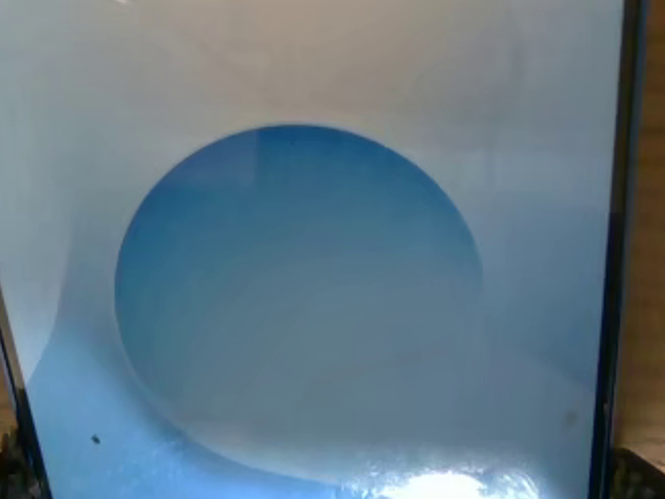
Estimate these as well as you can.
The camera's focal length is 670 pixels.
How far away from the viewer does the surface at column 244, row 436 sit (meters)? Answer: 0.086 m
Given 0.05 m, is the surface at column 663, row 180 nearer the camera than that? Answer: No
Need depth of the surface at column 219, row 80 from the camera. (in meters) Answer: 0.074 m
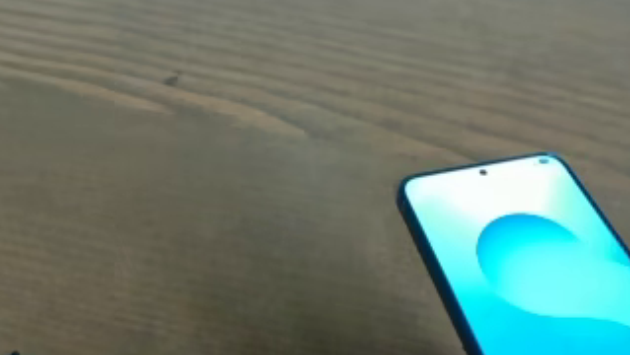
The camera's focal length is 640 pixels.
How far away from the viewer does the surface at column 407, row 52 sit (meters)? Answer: 0.329 m
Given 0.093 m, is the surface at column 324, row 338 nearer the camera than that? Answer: No
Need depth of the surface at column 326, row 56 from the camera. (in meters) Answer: 0.320 m
